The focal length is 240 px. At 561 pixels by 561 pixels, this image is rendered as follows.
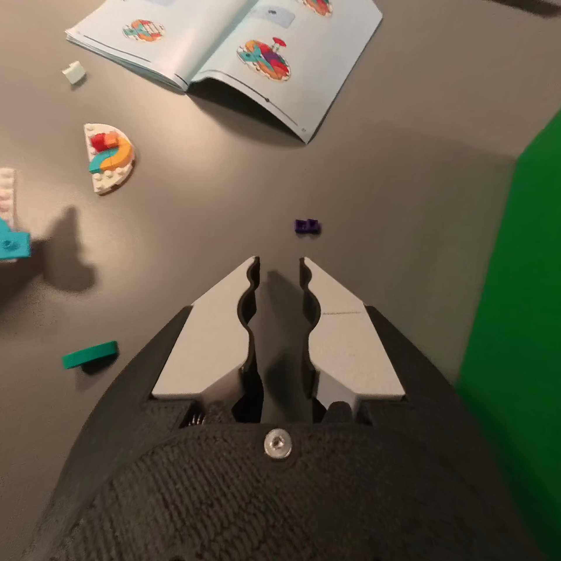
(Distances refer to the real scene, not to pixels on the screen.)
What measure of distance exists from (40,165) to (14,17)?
6.81 inches

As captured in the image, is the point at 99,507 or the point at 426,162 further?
the point at 426,162

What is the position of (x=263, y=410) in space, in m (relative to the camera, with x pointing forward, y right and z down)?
(0.141, -0.010, 0.078)

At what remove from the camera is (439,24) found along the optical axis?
9.01 inches

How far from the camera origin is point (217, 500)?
43 millimetres

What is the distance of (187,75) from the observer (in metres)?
0.200

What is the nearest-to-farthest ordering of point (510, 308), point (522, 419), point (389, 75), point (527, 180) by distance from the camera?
point (522, 419), point (510, 308), point (527, 180), point (389, 75)

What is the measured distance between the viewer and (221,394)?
0.067 meters

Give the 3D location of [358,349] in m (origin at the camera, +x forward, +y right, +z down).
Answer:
(0.076, 0.025, 0.022)

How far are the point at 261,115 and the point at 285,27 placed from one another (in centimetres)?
6.9

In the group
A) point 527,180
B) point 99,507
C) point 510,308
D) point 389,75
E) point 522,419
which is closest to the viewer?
point 99,507

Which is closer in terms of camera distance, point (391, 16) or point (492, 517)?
point (492, 517)

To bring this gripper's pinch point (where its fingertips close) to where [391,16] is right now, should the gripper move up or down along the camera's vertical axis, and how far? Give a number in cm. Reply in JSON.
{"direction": "up", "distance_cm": 24.5}

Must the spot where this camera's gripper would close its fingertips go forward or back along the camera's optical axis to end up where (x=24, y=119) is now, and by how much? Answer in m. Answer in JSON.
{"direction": "forward", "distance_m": 0.037}

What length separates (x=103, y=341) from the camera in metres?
0.149

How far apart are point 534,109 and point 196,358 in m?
0.327

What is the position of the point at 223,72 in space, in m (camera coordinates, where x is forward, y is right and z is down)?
(0.175, -0.043, -0.155)

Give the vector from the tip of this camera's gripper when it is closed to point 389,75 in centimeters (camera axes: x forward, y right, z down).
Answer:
(5.8, 9.8, -17.0)

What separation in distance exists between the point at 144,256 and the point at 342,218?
14.4 cm

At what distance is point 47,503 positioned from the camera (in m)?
0.127

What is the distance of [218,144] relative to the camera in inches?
7.42

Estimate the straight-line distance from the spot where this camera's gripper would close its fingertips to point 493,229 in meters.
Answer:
0.160

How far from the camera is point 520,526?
0.139 feet

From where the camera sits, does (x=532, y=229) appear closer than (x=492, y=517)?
No

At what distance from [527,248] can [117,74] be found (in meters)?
0.330

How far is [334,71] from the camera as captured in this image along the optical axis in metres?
0.203

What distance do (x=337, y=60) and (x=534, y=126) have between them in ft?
0.576
